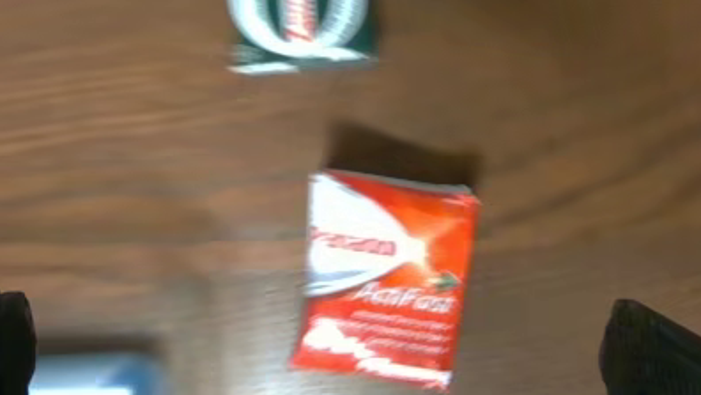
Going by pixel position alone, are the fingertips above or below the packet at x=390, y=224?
below

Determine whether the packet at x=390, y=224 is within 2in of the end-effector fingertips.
nope

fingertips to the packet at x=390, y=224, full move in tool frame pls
1.2in right, 2.4in down, 5.1in forward

